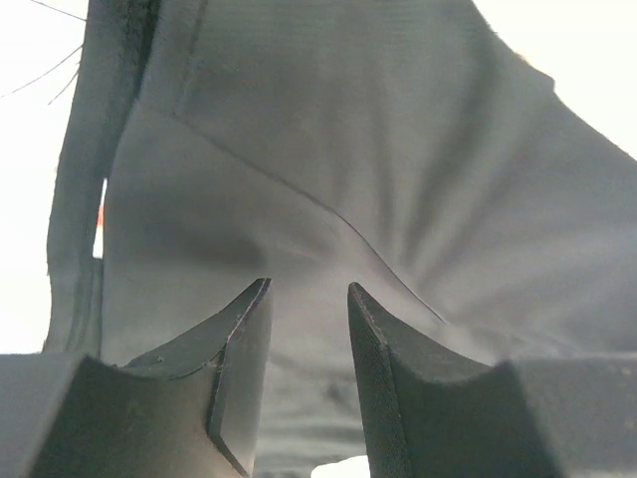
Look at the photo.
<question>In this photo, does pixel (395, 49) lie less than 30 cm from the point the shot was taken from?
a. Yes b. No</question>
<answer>a</answer>
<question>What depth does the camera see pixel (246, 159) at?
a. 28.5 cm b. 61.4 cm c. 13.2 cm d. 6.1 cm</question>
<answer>c</answer>
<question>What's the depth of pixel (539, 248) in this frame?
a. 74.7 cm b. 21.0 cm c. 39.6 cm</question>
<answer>b</answer>
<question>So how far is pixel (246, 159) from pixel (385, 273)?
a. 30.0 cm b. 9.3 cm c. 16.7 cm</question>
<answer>b</answer>
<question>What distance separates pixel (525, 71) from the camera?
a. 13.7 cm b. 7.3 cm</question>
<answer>a</answer>
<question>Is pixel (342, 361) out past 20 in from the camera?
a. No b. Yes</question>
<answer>a</answer>
